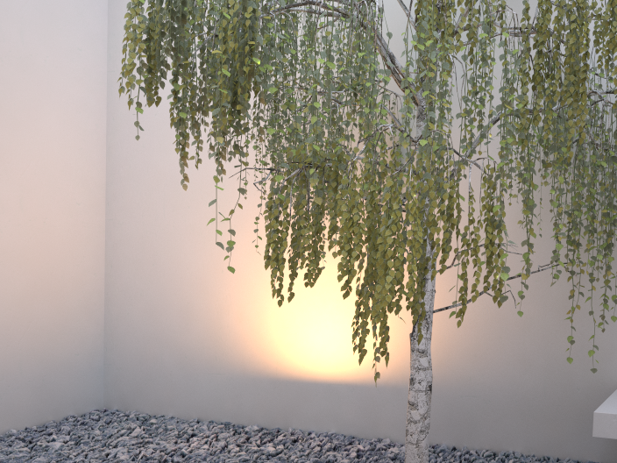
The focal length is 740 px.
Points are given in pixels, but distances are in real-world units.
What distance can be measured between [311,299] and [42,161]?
165 cm

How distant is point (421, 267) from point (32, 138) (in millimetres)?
2929

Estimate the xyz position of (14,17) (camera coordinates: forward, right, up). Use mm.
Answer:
(4626, -1460, 1093)

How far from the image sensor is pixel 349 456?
12.2ft

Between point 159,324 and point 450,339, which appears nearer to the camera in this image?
point 450,339

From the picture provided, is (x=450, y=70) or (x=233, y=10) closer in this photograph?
(x=450, y=70)

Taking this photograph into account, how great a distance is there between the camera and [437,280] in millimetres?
3869

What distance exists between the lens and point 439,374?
3.85 m

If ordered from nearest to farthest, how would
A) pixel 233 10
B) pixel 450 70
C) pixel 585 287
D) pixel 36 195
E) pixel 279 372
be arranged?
pixel 450 70, pixel 233 10, pixel 585 287, pixel 279 372, pixel 36 195

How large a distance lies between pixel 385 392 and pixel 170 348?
4.66ft

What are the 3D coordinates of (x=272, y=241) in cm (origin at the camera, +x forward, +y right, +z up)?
(264, -12, -4)

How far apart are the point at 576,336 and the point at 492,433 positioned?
0.68 meters

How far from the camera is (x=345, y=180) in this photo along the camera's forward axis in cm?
240

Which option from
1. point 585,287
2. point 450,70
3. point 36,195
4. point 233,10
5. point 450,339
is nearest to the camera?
point 450,70

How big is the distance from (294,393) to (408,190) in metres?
2.33

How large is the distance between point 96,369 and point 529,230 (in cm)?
330

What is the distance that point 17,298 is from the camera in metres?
4.64

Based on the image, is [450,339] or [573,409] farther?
[450,339]

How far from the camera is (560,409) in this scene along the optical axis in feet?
11.4

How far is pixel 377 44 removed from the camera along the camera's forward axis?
3164 mm

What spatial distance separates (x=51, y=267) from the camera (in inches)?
189

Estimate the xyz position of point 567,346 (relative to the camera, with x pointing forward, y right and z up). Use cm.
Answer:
(347, 124, -56)

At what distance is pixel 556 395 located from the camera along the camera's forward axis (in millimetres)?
3487
